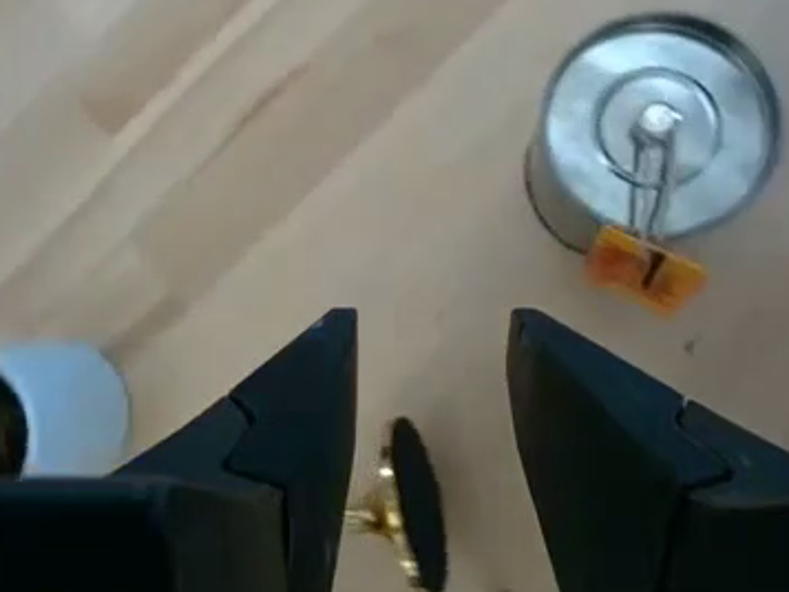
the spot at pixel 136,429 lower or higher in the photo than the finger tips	lower
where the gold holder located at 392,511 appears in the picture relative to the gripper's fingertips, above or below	below
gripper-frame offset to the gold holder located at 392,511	0.001 m left, 0.135 m down, 0.111 m forward
